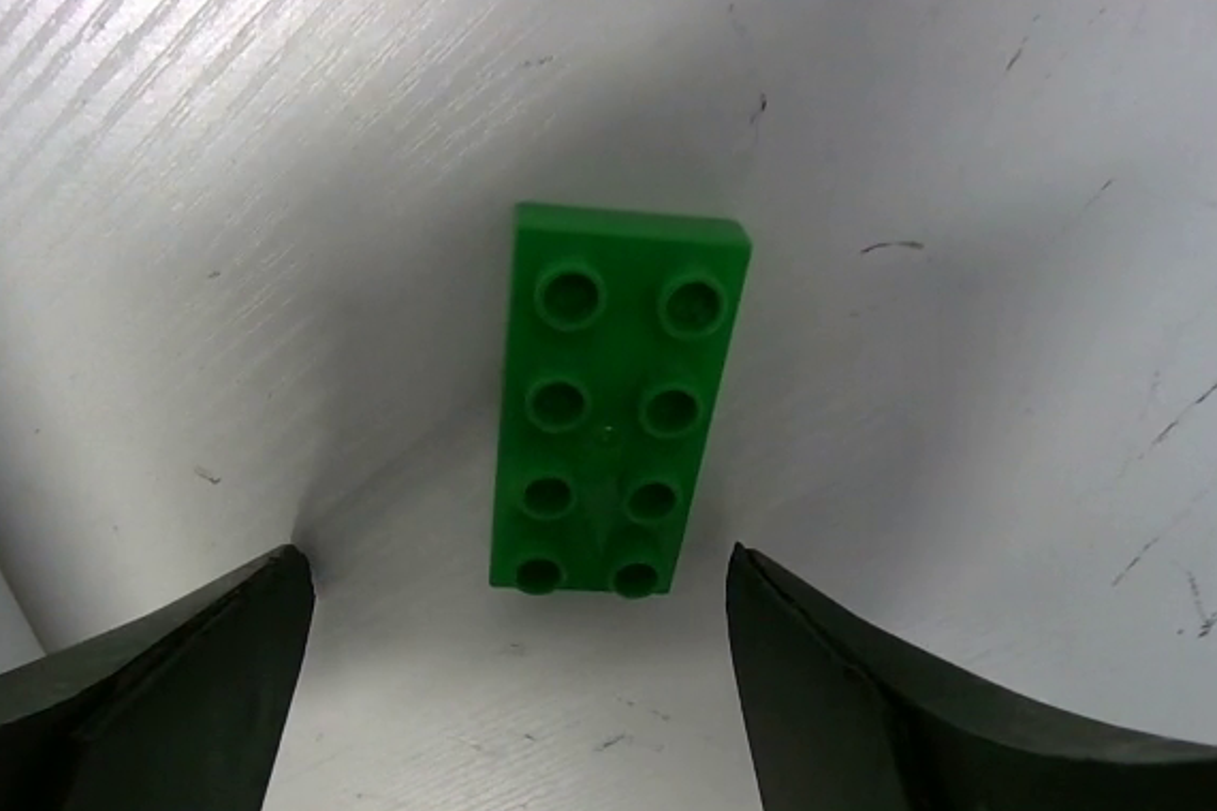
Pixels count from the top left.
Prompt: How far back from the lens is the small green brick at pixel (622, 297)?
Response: Around 11.0 cm.

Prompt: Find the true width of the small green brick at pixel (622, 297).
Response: It's about 2.9 cm across.

